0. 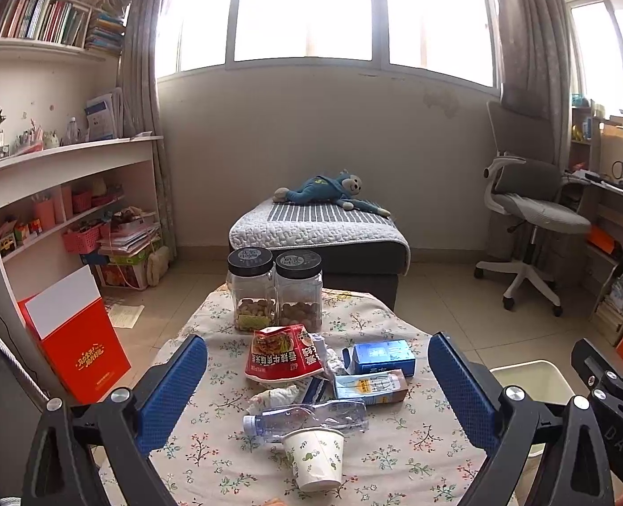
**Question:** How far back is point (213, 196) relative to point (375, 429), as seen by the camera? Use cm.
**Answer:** 104.5 centimeters.

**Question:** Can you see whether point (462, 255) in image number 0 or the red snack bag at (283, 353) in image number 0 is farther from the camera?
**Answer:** Point (462, 255) in image number 0.

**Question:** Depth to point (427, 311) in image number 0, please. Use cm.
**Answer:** 106.7 centimeters.

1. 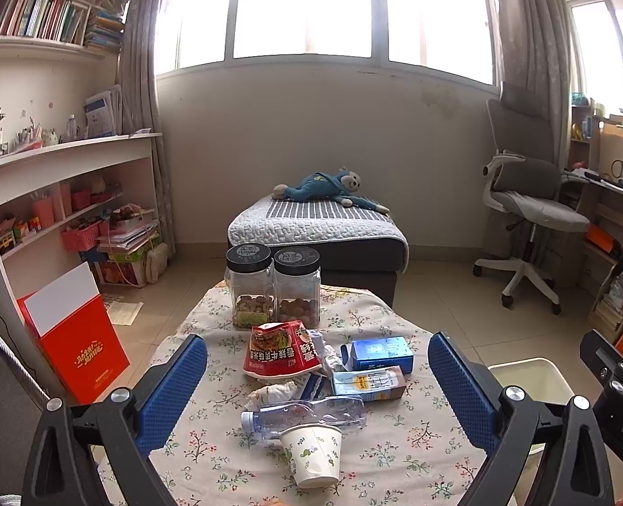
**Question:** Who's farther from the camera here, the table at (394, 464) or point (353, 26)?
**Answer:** Point (353, 26).

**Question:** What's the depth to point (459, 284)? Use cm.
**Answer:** 124.5 centimeters.

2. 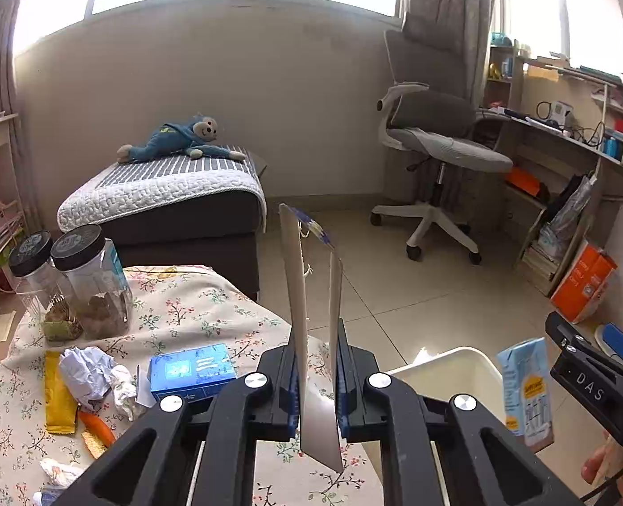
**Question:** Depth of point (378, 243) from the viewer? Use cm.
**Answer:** 115.9 centimeters.

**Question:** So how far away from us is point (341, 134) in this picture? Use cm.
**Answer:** 124.9 centimeters.

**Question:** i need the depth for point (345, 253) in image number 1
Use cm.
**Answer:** 82.3 centimeters.

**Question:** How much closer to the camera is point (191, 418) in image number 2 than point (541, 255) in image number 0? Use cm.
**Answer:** 120.3 centimeters.

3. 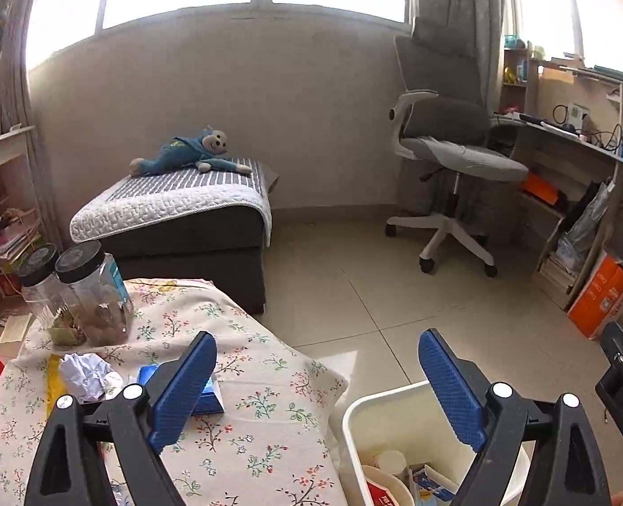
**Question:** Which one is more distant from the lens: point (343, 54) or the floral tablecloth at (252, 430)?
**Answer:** Point (343, 54).

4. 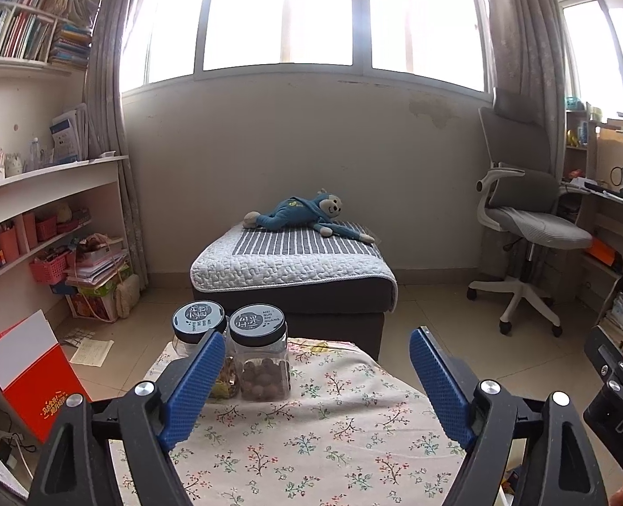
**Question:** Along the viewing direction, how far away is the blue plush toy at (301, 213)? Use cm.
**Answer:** 98.0 centimeters.

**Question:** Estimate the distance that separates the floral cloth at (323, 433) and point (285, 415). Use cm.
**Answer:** 7.2 centimeters.

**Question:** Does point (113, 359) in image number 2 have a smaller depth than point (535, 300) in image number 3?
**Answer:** Yes.

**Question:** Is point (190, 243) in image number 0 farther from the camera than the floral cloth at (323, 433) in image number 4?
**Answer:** Yes.

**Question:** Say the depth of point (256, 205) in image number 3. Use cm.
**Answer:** 61.8 centimeters.

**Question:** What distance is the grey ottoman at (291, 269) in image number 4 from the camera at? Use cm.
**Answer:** 70.6 centimeters.

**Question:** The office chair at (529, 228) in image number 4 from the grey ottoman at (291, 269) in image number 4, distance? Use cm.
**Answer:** 89.5 centimeters.

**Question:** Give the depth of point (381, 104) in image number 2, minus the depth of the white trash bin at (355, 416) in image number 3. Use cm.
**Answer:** 75.3 centimeters.

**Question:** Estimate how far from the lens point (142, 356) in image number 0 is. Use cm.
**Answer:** 78.9 centimeters.

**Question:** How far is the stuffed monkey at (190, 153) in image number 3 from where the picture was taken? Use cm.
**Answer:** 82.2 centimeters.

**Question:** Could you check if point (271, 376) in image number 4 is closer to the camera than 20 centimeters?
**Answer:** No.

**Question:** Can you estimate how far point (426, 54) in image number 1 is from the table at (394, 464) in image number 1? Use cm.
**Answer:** 166.0 centimeters.

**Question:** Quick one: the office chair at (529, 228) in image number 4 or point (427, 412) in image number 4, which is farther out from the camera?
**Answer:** The office chair at (529, 228) in image number 4.

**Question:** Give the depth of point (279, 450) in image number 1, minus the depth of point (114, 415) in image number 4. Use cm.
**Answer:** 25.3 centimeters.

